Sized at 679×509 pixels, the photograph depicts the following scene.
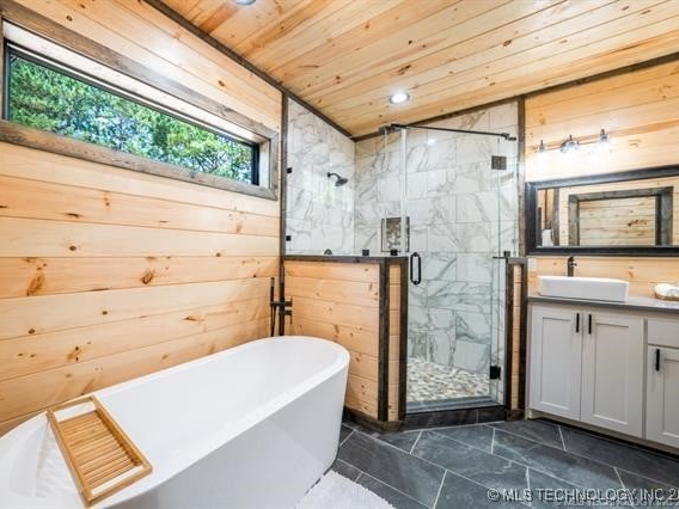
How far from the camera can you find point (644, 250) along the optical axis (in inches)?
92.1

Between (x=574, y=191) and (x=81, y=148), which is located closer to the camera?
(x=81, y=148)

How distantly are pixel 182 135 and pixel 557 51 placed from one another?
2690 millimetres

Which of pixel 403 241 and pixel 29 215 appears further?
pixel 403 241

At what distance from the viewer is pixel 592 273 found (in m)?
2.52

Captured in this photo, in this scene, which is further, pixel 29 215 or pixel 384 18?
pixel 384 18

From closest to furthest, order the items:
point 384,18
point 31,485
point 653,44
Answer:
point 31,485
point 384,18
point 653,44

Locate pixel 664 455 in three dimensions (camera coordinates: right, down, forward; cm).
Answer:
(196, 122, 194)

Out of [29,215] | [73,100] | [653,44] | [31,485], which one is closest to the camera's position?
[31,485]

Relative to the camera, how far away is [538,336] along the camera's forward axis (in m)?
2.33

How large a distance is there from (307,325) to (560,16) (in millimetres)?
2583

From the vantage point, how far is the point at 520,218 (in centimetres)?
278

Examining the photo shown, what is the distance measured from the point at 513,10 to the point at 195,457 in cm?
268

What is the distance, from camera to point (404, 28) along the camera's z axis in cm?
193

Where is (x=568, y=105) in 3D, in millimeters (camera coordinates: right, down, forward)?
(1903, -1244, 2624)

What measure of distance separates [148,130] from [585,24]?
2783 millimetres

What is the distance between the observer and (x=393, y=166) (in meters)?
3.37

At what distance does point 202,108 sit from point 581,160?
2973 mm

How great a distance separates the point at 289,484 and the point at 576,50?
3.24m

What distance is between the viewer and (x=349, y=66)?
2319 mm

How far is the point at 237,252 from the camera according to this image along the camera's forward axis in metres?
2.15

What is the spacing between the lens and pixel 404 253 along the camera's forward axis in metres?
2.52

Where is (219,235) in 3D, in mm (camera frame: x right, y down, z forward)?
(-830, -127, 2015)
